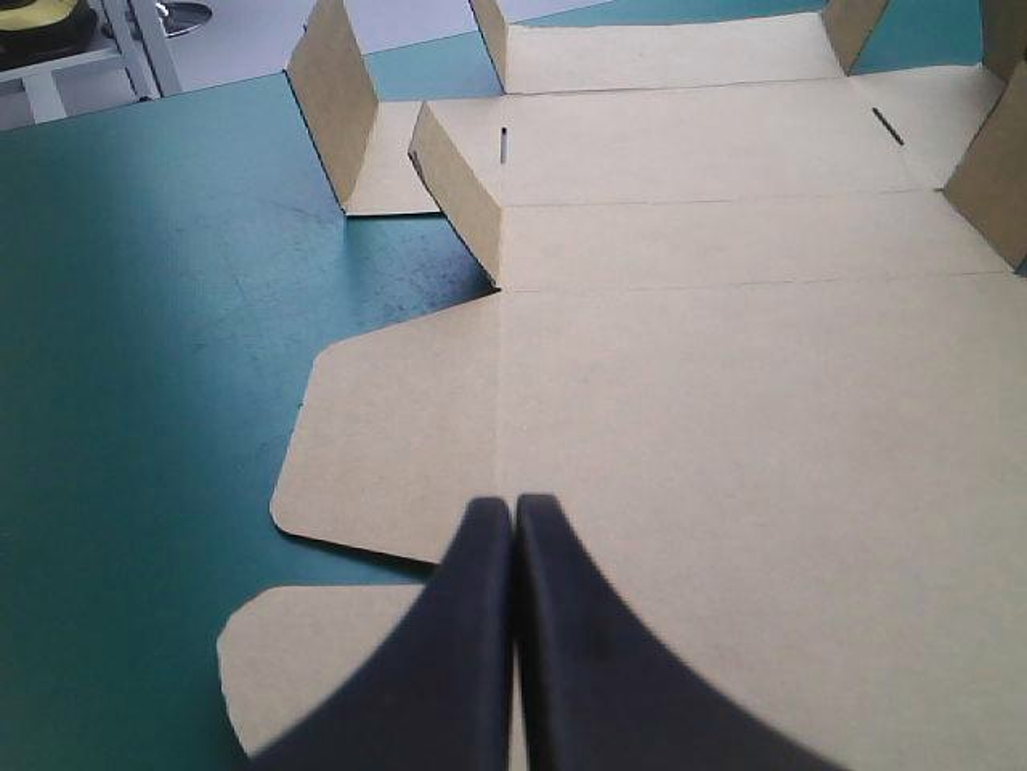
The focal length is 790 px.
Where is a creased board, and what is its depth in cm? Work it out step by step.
Location: (539, 60)
Edges: (487, 46), (830, 46)
Apparent size = 830 - 487 = 343 px
Real size: about 29.0 cm
Depth = focal length * real size / apparent size = 790 * 29.0 / 343 = 66.8 cm
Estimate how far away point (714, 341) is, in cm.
40.1
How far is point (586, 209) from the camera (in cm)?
50.4
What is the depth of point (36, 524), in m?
0.337
